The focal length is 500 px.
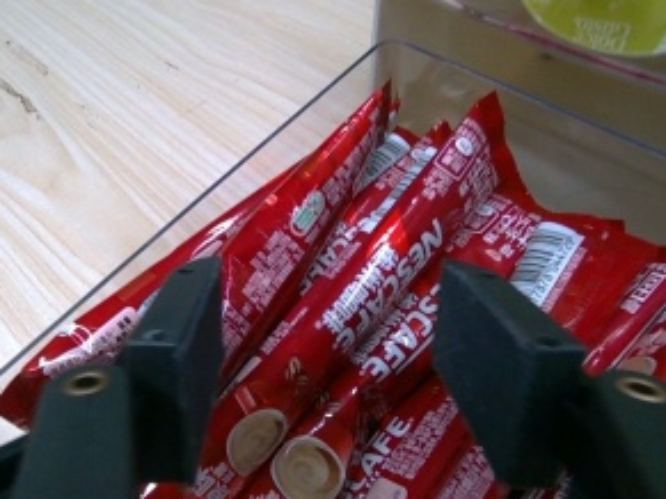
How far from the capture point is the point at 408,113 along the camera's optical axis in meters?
0.178

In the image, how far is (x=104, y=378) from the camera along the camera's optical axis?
0.062 m

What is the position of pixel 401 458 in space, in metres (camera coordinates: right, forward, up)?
(0.014, 0.103, -0.043)

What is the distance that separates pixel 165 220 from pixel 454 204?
144 mm

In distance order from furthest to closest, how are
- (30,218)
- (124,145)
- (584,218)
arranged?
(124,145)
(30,218)
(584,218)

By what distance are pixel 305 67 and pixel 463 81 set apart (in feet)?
0.537

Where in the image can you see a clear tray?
[239, 191]

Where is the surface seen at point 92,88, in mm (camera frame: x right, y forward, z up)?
(-143, 284, 96)

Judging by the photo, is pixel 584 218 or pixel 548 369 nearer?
pixel 548 369

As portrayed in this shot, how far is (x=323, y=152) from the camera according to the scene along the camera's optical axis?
0.138 m

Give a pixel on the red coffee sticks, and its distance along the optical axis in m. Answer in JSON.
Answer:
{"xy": [392, 294], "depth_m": 0.115}

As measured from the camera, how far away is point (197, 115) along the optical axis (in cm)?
26.8

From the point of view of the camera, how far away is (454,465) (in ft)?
0.324

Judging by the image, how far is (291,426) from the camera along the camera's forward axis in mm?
105

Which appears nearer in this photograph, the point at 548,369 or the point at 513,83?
the point at 548,369

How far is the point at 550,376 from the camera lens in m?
0.068

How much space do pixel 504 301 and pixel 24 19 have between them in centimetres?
39.1

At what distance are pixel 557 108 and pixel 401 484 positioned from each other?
10.4cm

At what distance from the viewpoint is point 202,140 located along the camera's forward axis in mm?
256
